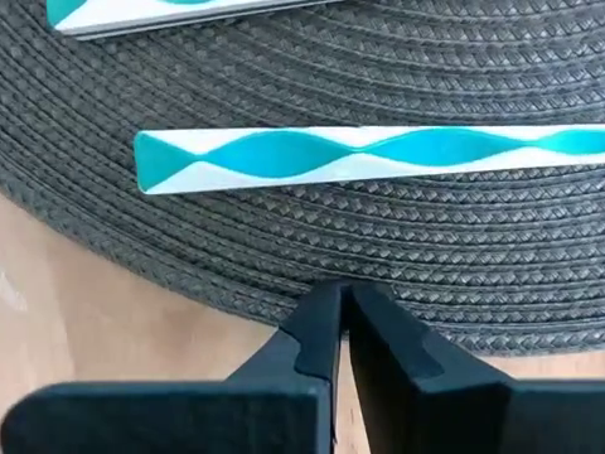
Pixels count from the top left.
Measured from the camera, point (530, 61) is 3.5 inches away.
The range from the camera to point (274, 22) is 3.6 inches.
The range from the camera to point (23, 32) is 3.8 inches.
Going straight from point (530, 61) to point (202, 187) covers 3.1 inches.
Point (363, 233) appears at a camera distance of 4.0 inches.
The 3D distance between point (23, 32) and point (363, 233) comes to 3.7 inches.
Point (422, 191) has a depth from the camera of 3.9 inches.
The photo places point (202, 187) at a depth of 3.8 inches.
